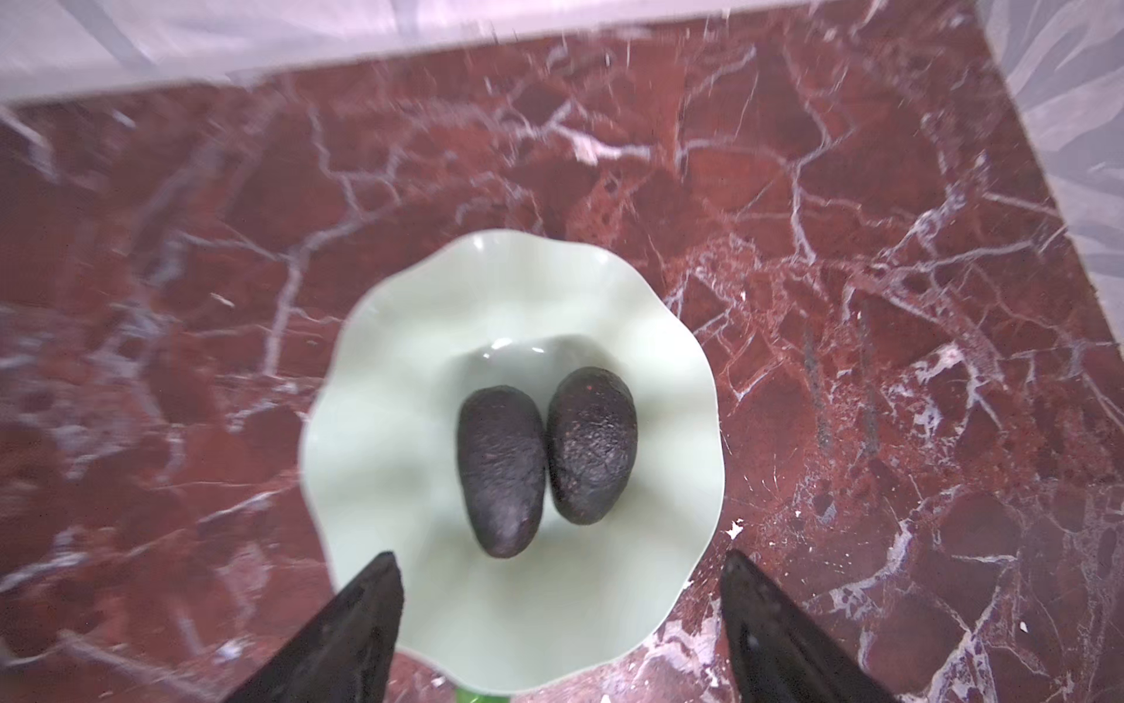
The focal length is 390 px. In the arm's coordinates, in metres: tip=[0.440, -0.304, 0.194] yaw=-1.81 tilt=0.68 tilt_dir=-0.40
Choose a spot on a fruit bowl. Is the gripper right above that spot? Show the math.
Fruit bowl: pixel (396, 426)
Where the gripper would land: (525, 497)
Gap right in the picture ~ -0.078 m
Gap up in the picture ~ 0.038 m
Picture right, in the arm's axes = (cos(yaw), sin(yaw)) = (cos(-1.81), sin(-1.81)) = (-0.237, -0.972)
Picture up, in the arm's axes = (-sin(yaw), cos(yaw)) = (0.972, -0.237)
Move = gap right * picture right + gap up * picture up = -0.078 * (-0.237, -0.972) + 0.038 * (0.972, -0.237) = (0.055, 0.067) m
Target = tip + move = (0.440, -0.304) + (0.055, 0.067) = (0.495, -0.237) m
Distance to move = sqrt(0.055**2 + 0.067**2) = 0.087 m
Lined up (within 0.02 m)? 0.087 >= 0.02, so no
